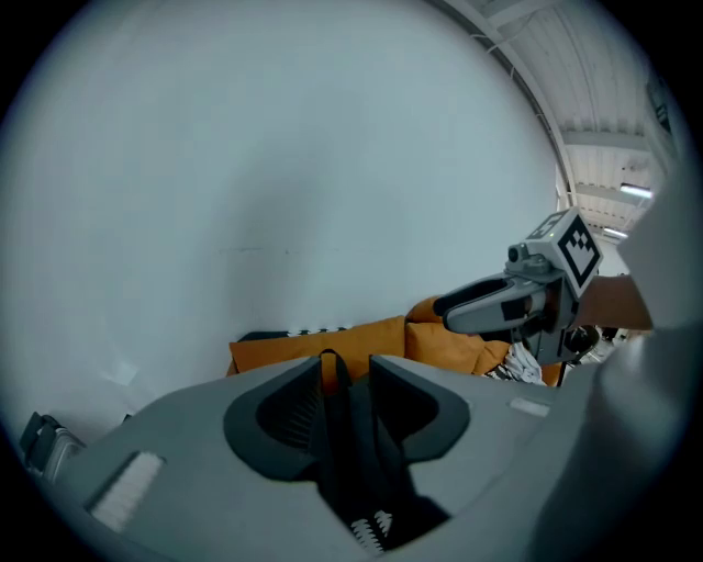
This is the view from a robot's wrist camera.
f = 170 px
Input: Distance of point 382,150 from camera < 20 cm? Format: JSON
Output: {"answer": false}
Input: Determine whether point 348,339 is positioned at a distance of less than 32 cm from the camera. Format: JSON
Output: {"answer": false}
Input: Using depth, how far is point 216,295 from point 382,150? (Unit: cm) Format: JSON
Output: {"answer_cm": 73.8}
Input: Say how far point 375,301 is from point 348,339. (Unit: cm) Format: JSON
Output: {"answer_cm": 20.5}
Input: Tell me which of point 375,301 and point 314,347 sits nearer to the lens. Format: JSON
Output: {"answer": "point 314,347"}
